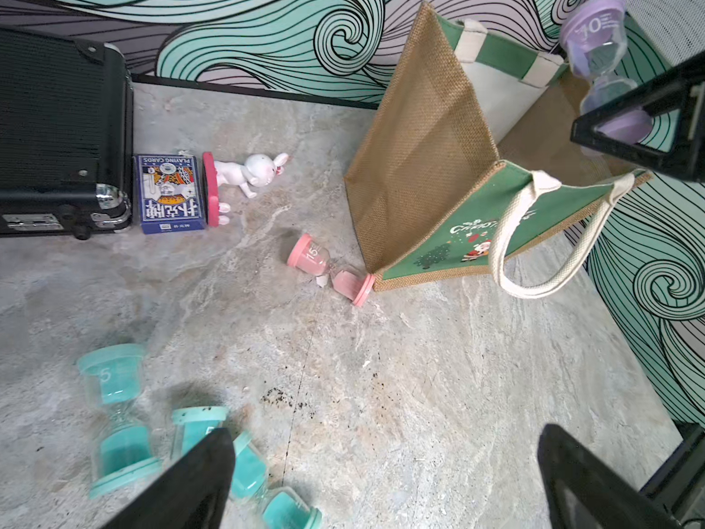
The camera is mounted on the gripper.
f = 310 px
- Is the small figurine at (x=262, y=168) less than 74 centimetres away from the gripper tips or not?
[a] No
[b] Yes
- b
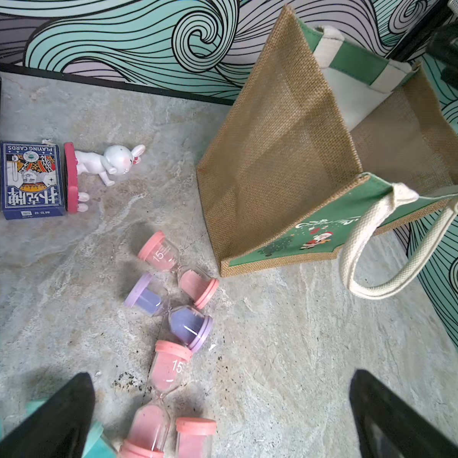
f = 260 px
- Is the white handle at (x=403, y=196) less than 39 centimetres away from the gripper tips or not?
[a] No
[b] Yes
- b
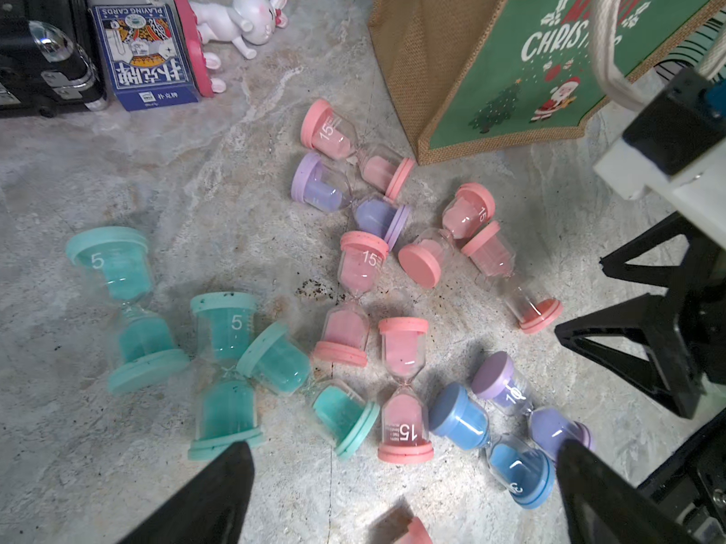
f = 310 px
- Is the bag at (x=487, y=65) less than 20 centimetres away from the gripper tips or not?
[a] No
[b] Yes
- a
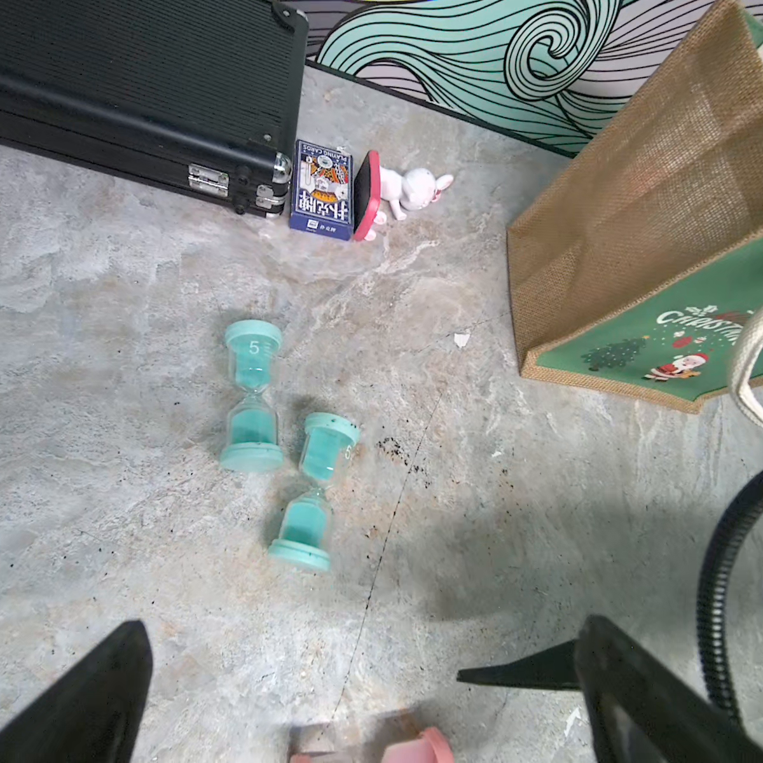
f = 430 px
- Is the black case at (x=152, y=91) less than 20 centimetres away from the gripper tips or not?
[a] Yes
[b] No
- b
